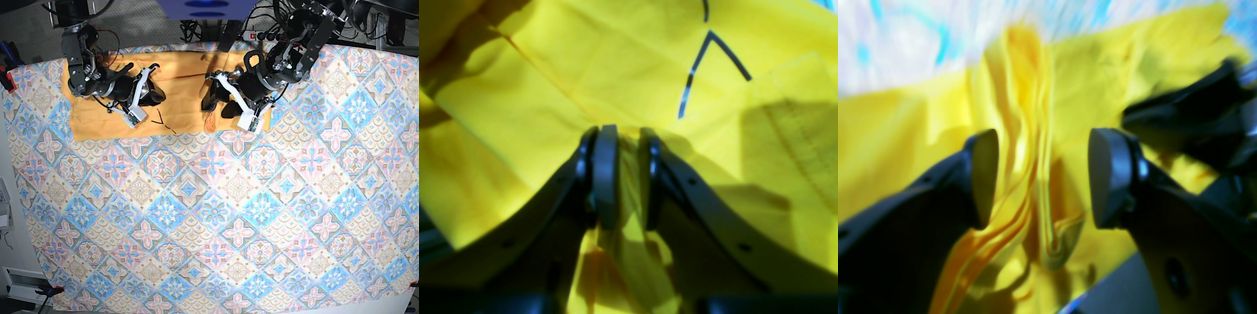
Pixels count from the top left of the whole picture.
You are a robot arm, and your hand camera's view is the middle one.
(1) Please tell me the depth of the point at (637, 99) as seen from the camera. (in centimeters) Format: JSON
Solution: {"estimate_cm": 12.7}
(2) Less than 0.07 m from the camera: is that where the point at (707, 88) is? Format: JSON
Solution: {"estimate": false}
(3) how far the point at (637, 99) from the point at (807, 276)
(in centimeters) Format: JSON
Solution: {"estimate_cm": 10.1}
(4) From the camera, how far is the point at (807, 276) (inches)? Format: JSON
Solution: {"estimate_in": 1.9}
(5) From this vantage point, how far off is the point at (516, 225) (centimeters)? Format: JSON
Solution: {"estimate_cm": 6.3}
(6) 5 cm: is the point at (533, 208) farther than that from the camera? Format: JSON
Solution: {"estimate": true}
